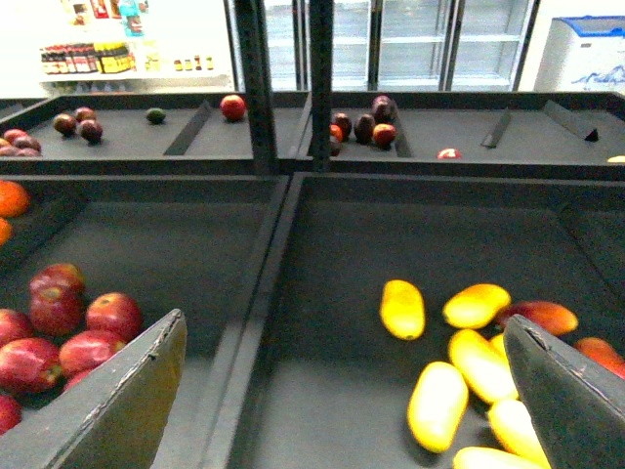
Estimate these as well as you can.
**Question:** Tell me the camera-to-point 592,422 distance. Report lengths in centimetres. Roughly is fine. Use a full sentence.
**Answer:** In this image, the depth of point 592,422 is roughly 7 cm.

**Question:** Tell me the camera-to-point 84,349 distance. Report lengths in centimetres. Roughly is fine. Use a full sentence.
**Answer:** In this image, the depth of point 84,349 is roughly 50 cm.

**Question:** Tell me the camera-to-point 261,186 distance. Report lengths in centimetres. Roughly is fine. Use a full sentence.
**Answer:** In this image, the depth of point 261,186 is roughly 91 cm.

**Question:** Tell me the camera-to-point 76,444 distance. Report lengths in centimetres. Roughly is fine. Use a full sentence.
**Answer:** In this image, the depth of point 76,444 is roughly 6 cm.

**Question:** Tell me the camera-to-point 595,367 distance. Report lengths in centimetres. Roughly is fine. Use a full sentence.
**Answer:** In this image, the depth of point 595,367 is roughly 8 cm.

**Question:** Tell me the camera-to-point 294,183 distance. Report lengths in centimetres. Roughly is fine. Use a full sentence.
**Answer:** In this image, the depth of point 294,183 is roughly 89 cm.

